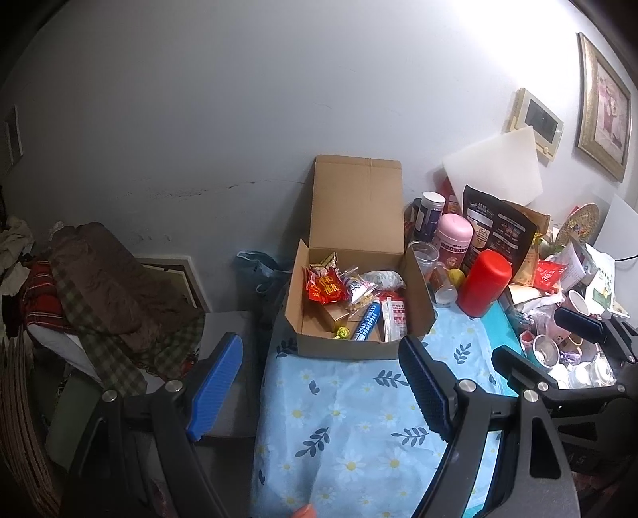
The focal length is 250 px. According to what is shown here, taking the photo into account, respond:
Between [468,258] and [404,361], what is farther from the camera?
[468,258]

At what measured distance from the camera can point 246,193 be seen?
673mm

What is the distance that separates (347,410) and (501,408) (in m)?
0.373

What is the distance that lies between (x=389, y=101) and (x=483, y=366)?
0.653m

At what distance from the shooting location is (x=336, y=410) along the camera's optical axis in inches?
14.78

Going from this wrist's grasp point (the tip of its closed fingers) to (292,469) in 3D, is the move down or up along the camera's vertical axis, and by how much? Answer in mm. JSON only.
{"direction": "down", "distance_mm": 277}

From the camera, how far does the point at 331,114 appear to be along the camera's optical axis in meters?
0.517

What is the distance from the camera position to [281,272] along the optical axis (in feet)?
2.190

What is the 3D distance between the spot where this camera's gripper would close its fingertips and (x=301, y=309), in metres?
0.351

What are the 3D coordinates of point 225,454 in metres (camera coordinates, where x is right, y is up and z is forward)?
(-0.319, -0.639, 0.624)

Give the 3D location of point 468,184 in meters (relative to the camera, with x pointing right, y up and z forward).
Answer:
(0.416, 0.235, 0.556)

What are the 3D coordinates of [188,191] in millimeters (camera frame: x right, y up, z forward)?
(-410, 248, 672)

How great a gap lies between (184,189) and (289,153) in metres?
0.363

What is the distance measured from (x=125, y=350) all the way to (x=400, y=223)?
845 millimetres

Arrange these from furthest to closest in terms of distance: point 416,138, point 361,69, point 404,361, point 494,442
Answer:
1. point 416,138
2. point 361,69
3. point 494,442
4. point 404,361

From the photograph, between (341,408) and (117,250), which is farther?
(117,250)

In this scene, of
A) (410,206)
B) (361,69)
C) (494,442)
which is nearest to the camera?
(494,442)

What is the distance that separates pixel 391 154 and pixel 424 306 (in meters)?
0.395

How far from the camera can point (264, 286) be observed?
714 millimetres

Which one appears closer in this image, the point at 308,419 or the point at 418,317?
the point at 308,419

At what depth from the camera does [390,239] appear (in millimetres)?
568

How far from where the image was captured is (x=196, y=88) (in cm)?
45.7

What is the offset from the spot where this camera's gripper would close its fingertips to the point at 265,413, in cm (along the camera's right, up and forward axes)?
(-9.1, -21.6, 23.6)

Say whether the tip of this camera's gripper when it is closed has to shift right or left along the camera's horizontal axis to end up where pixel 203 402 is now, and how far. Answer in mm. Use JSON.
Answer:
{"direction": "left", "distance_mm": 42}

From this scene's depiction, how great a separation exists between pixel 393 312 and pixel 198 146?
67.5 centimetres

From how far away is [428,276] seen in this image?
1.847 feet

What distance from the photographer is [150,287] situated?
75.4 centimetres
